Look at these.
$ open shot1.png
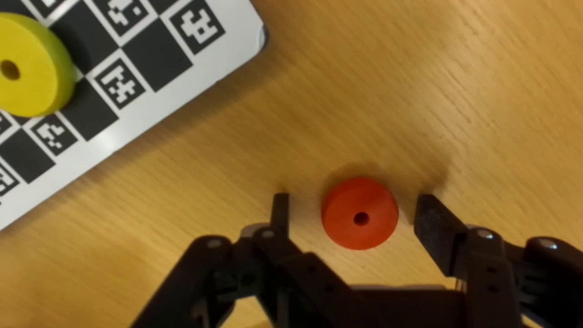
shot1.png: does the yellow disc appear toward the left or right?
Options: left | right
left
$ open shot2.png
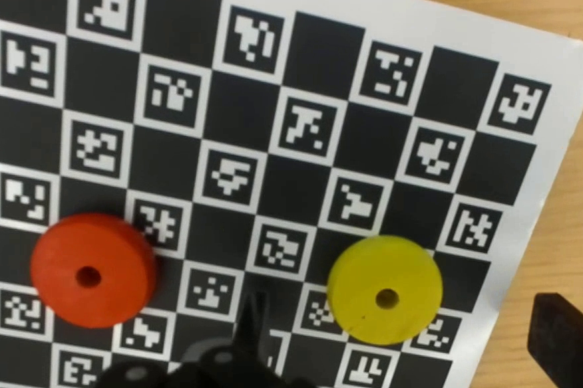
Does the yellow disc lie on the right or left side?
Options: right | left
right
